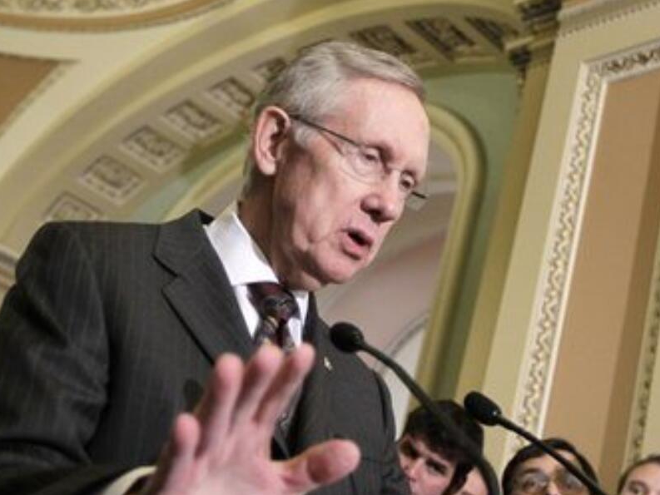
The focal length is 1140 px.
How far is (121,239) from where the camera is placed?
1379 mm

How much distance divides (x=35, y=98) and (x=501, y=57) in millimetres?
3875

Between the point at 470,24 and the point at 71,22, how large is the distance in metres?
3.47

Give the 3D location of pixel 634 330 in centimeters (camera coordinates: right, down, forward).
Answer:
(104, 28, 392)

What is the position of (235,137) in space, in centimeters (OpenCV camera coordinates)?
(-77, -89, 922)

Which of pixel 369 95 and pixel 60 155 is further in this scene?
pixel 60 155

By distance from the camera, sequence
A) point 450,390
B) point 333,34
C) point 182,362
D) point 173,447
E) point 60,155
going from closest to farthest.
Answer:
point 173,447, point 182,362, point 450,390, point 333,34, point 60,155

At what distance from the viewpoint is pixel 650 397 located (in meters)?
3.69

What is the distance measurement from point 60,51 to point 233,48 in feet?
5.52

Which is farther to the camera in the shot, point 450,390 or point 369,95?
point 450,390

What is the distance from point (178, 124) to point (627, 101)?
517 cm

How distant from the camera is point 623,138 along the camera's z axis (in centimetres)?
440

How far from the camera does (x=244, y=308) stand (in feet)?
4.71

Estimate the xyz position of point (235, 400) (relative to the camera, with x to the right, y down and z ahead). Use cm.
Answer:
(-7, 12, 88)

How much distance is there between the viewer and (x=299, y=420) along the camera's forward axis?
138 centimetres

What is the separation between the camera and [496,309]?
15.0 ft

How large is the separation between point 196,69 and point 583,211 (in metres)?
4.79

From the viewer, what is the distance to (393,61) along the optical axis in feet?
5.05

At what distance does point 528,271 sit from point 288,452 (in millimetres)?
3053

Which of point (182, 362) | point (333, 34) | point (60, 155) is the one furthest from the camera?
point (60, 155)

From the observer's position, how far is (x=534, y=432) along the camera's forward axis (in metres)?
3.97

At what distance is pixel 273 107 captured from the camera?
5.09 feet

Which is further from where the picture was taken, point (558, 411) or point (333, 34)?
point (333, 34)
